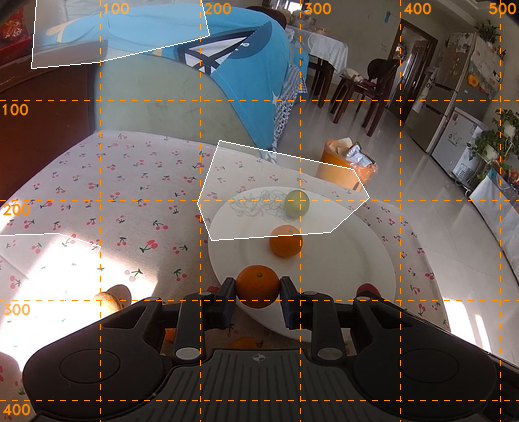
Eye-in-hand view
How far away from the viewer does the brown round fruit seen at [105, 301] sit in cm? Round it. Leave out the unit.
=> 14
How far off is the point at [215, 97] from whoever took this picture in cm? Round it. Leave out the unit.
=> 30
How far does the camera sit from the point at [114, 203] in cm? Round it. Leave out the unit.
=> 24
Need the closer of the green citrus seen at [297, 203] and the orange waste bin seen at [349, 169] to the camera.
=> green citrus
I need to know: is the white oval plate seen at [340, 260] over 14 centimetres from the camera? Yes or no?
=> yes
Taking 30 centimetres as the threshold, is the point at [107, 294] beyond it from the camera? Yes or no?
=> no
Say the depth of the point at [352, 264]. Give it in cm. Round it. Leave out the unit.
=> 25
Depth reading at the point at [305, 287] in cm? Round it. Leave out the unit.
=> 22
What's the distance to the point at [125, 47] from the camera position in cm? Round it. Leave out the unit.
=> 25
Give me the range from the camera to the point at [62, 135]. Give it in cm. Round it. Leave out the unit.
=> 26
